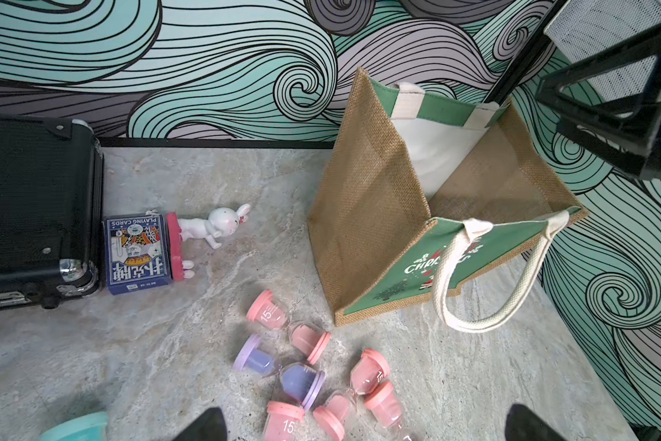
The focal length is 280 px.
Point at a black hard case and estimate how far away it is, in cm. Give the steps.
Location: (35, 159)
Opposite edges: (36, 117), (36, 303)
Apparent span = 303 - 117 = 186 px
Physical span ≈ 20.5 cm
Distance from the camera = focal length · physical span / apparent span = 280 · 20.5 / 186 = 30.9 cm
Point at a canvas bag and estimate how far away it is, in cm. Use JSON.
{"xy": [399, 249], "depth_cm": 26.6}
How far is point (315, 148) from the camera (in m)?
0.59
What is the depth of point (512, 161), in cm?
38.7
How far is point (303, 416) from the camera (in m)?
0.32
